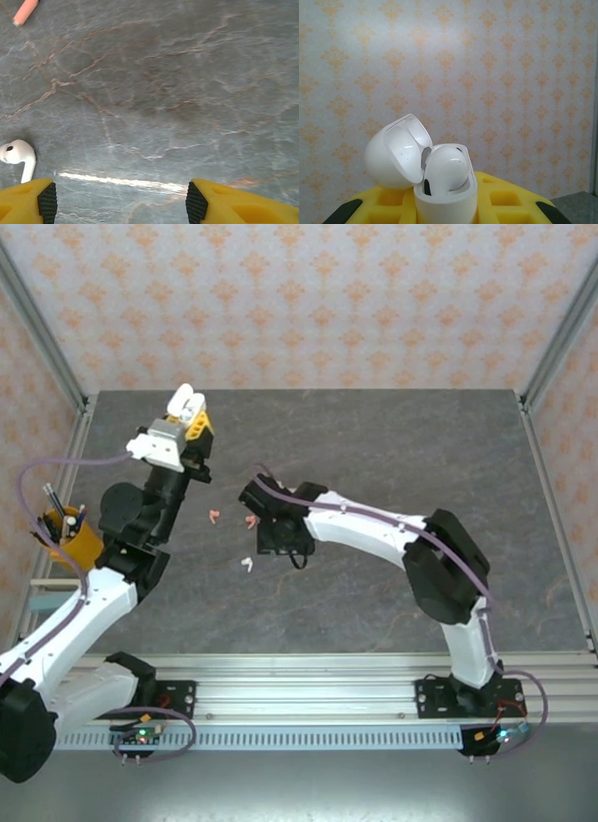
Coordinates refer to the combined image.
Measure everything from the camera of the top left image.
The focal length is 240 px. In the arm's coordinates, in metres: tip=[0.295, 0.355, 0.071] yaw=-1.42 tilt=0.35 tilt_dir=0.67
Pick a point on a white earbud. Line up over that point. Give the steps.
White earbud: pixel (18, 155)
Spot straight below the gripper: (136, 145)
Offset right in the image: about -0.073 m
Offset up in the image: about -0.007 m
Image right, in the arm's axes = (cos(yaw), sin(yaw)) = (cos(-1.42), sin(-1.42)) = (0.150, -0.989)
Image up, in the arm's axes = (-sin(yaw), cos(yaw)) = (0.989, 0.150)
Move = offset right * image right + offset up * image up = -0.073 * (0.150, -0.989) + (-0.007) * (0.989, 0.150) = (-0.018, 0.071) m
New position = tip + move = (0.295, 0.355) + (-0.018, 0.071) = (0.277, 0.426) m
Length of the move = sqrt((-0.018)^2 + 0.071^2) = 0.073 m
Lined up before the move (within 0.02 m)? 0.073 >= 0.02, so no
